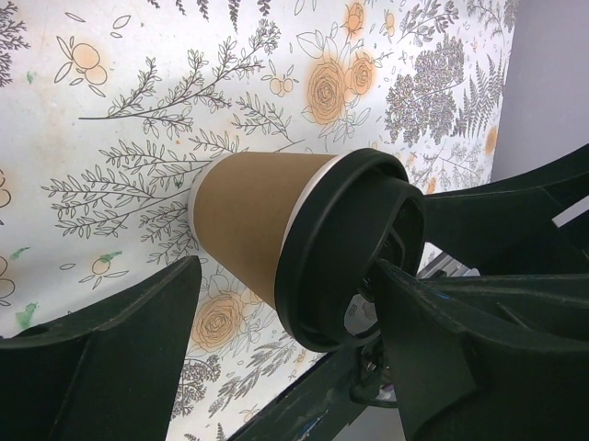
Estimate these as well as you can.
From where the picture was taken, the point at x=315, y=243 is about 12 cm away.
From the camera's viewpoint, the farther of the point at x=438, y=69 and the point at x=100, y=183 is the point at x=438, y=69.
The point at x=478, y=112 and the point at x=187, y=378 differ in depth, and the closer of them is the point at x=187, y=378.
